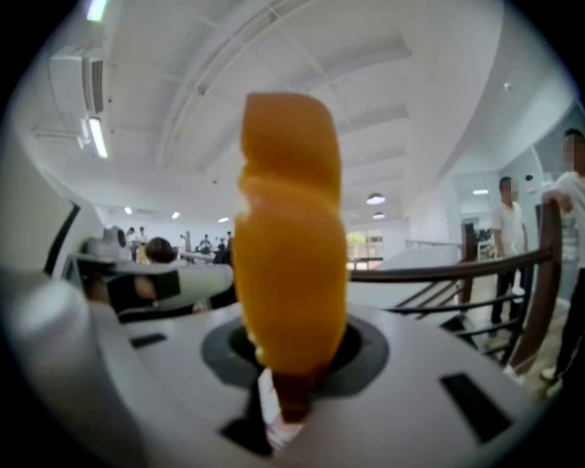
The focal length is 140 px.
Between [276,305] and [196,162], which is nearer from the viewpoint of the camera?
[276,305]

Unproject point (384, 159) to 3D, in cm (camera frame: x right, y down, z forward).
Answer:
(255.4, -206.8, 330.9)

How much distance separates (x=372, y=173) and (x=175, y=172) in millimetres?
6215

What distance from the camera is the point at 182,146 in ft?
7.98

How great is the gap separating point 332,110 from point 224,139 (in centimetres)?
241.8

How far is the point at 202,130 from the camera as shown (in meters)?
2.21

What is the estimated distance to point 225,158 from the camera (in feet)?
10.60

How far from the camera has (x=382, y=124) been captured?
2.24 m

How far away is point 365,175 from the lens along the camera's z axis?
4152 mm

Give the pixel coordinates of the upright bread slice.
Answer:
(288, 238)

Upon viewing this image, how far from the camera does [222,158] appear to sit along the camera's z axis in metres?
3.21

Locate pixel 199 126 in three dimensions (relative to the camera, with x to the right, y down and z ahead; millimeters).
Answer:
(-1984, -2162, 2090)

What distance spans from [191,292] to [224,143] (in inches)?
147.82

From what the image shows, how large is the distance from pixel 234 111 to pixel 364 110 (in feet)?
8.19

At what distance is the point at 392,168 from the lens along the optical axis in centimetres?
359.0

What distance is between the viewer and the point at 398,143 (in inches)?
104.05

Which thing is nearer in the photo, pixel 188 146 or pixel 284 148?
pixel 284 148

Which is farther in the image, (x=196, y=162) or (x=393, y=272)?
(x=196, y=162)
